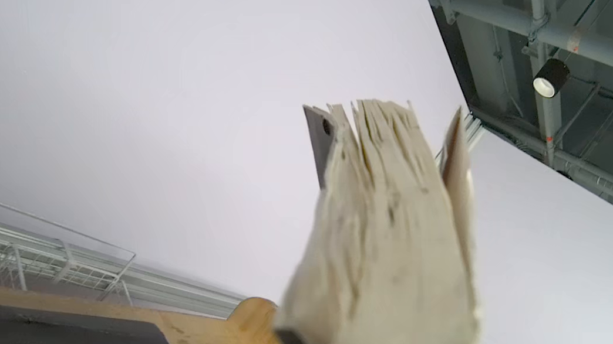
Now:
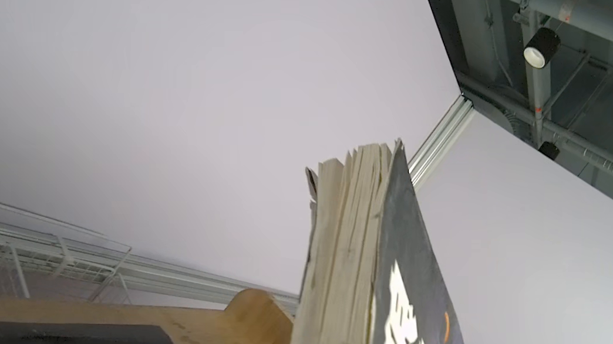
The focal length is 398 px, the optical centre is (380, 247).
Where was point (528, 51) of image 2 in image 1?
[538, 81]
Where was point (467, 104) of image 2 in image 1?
[475, 122]
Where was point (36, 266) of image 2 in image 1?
[40, 269]
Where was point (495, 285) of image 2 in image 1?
[507, 302]
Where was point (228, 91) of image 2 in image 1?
[236, 100]
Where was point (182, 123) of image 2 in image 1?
[190, 131]
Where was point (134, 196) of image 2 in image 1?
[141, 202]
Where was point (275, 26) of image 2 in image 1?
[283, 38]
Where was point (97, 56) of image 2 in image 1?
[108, 61]
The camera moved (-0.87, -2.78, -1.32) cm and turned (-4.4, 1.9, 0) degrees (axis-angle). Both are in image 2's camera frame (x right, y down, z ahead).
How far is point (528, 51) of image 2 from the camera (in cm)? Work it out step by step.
Same point in image 1: (538, 81)
Lens distortion: small, but non-square pixels can throw off triangulation
Depth ≈ 235.0 cm
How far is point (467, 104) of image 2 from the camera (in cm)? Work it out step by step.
Same point in image 1: (475, 122)
Lens distortion: small, but non-square pixels can throw off triangulation
Depth ≈ 83.3 cm
